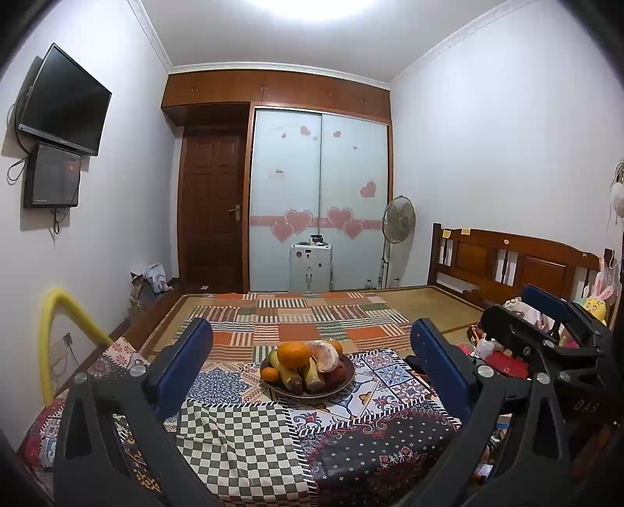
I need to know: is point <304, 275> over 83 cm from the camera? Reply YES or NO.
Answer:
YES
